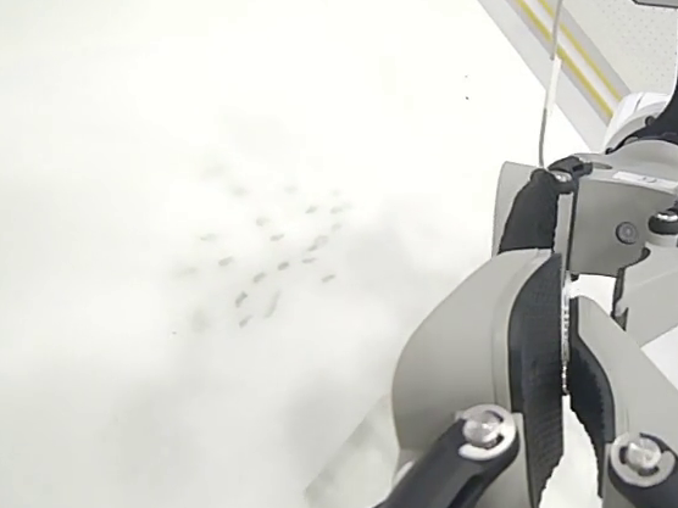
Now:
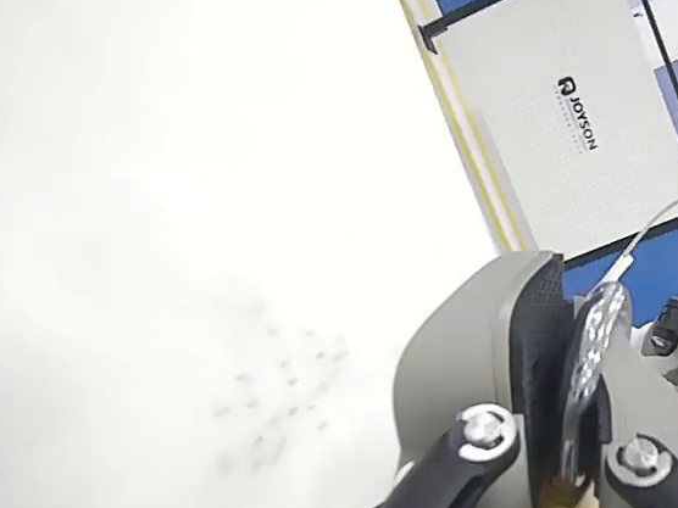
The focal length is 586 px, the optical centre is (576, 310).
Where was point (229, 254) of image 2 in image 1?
[165, 119]
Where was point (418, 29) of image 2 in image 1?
out of view
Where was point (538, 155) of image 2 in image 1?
[619, 12]
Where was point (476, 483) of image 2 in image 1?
on the gripper
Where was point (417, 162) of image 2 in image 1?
[416, 10]
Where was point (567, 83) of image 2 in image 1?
out of view
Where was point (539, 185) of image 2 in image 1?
[630, 45]
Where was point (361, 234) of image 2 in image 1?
[348, 87]
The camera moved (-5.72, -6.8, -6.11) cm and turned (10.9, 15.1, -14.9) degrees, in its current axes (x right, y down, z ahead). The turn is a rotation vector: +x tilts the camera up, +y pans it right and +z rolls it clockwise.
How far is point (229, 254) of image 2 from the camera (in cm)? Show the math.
In image 1: (165, 119)
Lens distortion: too large to triangulate
Depth by eye ≈ 28.1 cm
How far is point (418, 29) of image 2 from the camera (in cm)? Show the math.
In image 1: out of view, so can't triangulate
Depth by eye ≈ 288.3 cm
